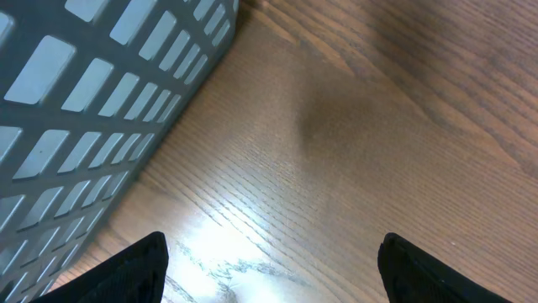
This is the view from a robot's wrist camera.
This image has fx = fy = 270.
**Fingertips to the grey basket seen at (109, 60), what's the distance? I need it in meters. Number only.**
0.105

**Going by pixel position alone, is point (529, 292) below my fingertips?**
yes

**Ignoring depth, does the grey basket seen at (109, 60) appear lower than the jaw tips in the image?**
no

